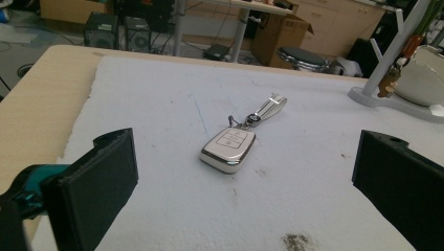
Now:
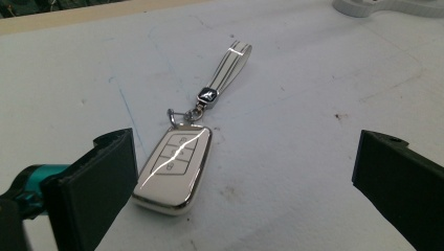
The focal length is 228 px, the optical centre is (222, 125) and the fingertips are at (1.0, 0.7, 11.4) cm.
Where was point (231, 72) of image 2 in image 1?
[270, 110]
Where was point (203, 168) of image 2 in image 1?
[248, 152]
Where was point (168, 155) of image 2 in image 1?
[227, 137]
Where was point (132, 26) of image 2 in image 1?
[206, 72]
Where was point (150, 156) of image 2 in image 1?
[215, 136]
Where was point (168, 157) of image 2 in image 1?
[227, 138]
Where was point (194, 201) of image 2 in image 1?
[240, 166]
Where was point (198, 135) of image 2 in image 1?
[247, 133]
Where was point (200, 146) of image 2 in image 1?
[248, 138]
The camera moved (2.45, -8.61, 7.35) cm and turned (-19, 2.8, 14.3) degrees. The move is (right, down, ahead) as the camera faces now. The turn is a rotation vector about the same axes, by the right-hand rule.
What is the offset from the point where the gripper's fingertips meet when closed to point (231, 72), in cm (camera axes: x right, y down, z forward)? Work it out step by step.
Match in image 1: (270, 110)
Lens distortion: small
Without the rotation = (270, 110) rotated by (19, -2.8, -14.3) degrees = (247, 19)
Disparity in y = 19 - 72 = -53 px
Pixels from centre = 19 - 125 = -106 px
Depth = (focal length × move down - pixels from centre × move ahead) / disparity = (228 × (-8.61) - (-106) × 7.35) / (-53) = (-1963.08 - (-779.1)) / (-53) = -1183.98 / (-53) = 22.3 cm
Right of the camera = (x - centre x) × depth / focal length = (231 - 222) × 22.3 / 228 = 0.9 cm
Down from the camera = (y - centre y) × depth / focal length = (72 - 125) × 22.3 / 228 = -5.2 cm
Offset = (right, down, depth) - fingertips = (0.9, -5.2, 22.3) - (1.0, 0.7, 11.4) = (-0.1, -5.9, 10.9) cm
If I closed now, would that point be between the fingertips? no
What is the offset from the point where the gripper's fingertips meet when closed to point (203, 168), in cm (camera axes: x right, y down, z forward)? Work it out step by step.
Match in image 1: (248, 152)
Lens distortion: small
Without the rotation = (248, 152) rotated by (19, -2.8, -14.3) degrees = (234, 70)
Disparity in y = 70 - 168 = -98 px
Pixels from centre = 70 - 125 = -55 px
Depth = (focal length × move down - pixels from centre × move ahead) / disparity = (228 × (-8.61) - (-55) × 7.35) / (-98) = (-1963.08 - (-404.25)) / (-98) = -1558.83 / (-98) = 15.9 cm
Right of the camera = (x - centre x) × depth / focal length = (203 - 222) × 15.9 / 228 = -1.3 cm
Down from the camera = (y - centre y) × depth / focal length = (168 - 125) × 15.9 / 228 = 3.0 cm
Offset = (right, down, depth) - fingertips = (-1.3, 3.0, 15.9) - (1.0, 0.7, 11.4) = (-2.3, 2.3, 4.5) cm
If I closed now, would that point be between the fingertips? no
